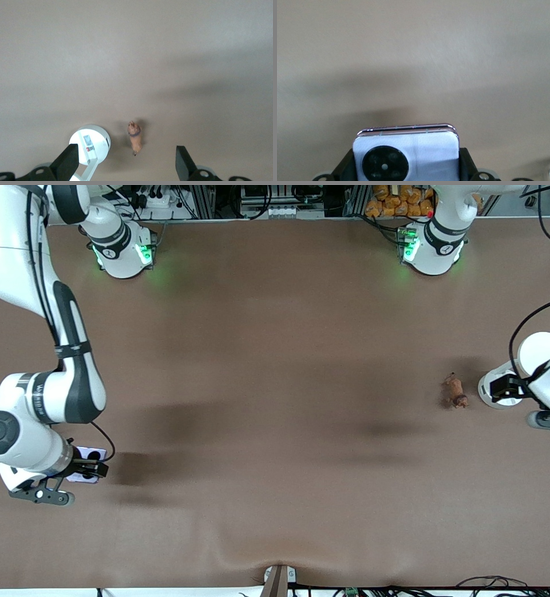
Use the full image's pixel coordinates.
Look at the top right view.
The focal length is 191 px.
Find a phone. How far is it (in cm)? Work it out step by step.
Pixel: (406, 164)
Endpoints: (356, 163), (459, 162)
Size in the image = √((459 - 356)² + (163 - 162)²) = 103 px
Physical size ≈ 7.5 cm
Distance = focal length · physical size / size in the image = 191 · 7.5 / 103 = 13.9 cm
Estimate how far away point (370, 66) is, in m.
0.258
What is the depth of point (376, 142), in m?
0.131
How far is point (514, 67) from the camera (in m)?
0.274
